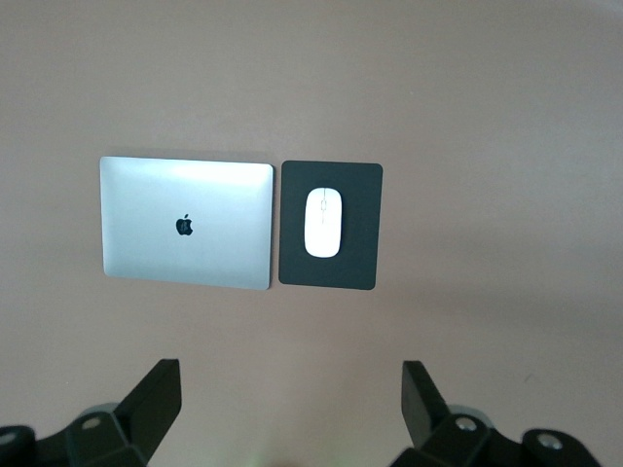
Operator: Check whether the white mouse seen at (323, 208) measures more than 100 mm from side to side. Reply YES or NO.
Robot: NO.
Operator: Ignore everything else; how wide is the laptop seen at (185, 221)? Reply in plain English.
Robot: Approximately 208 mm.
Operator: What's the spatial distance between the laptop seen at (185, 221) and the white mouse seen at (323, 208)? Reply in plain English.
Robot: The distance is about 237 mm.
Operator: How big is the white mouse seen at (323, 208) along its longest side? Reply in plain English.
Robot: 113 mm.
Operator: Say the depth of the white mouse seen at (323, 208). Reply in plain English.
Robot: The depth is 614 mm.
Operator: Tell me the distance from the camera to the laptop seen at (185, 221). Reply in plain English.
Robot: It's about 641 mm away.
